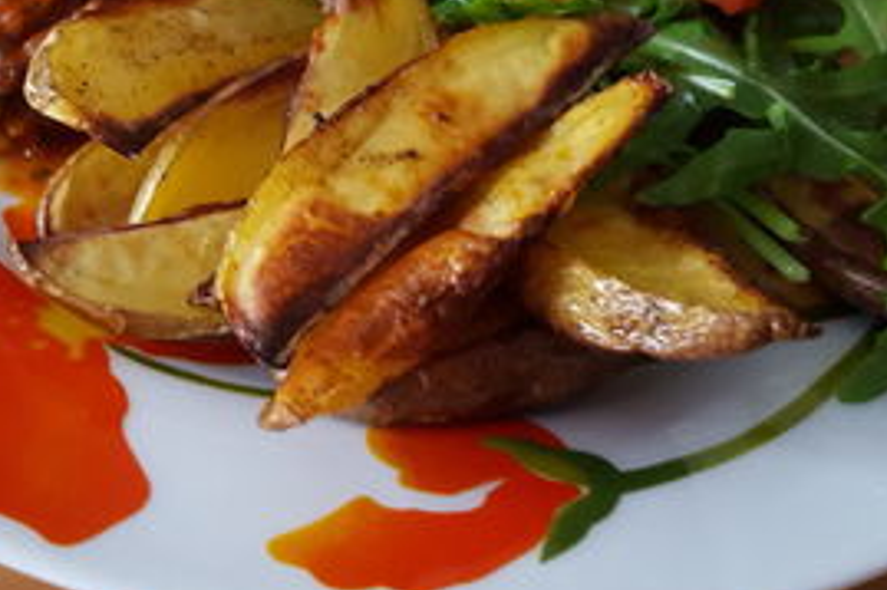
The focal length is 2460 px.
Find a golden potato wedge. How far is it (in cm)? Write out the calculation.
Position in the image: (397, 166)
Edges: (222, 304), (618, 18)
Size in pixels = sqrt((618 - 222)**2 + (304 - 18)**2) = 488 px
Real size ~ 7.3 cm
Depth = focal length * real size / size in pixels = 2460 * 7.3 / 488 = 36.8 cm
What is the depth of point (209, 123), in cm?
39.6
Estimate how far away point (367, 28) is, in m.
0.393
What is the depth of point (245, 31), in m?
0.409
